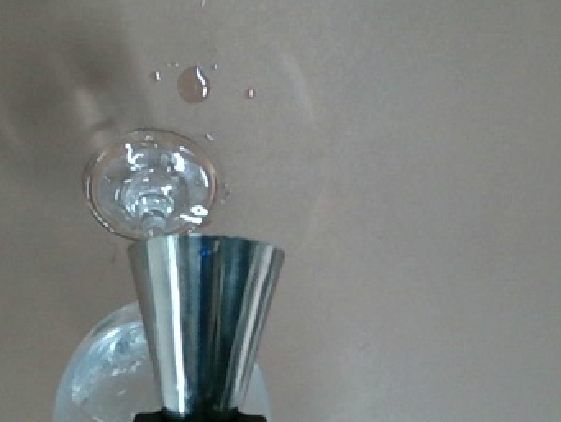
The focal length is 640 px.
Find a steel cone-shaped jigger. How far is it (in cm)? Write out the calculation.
Location: (205, 286)
Edges: (202, 237), (238, 406)
Apparent size = √((238 − 202)² + (406 − 237)²) = 173 px
Real size ≈ 4.3 cm
Depth = focal length × real size ÷ apparent size = 640 × 4.3 ÷ 173 = 15.9 cm
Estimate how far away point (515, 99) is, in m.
0.328
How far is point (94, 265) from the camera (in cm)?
36.3
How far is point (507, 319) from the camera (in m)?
0.446
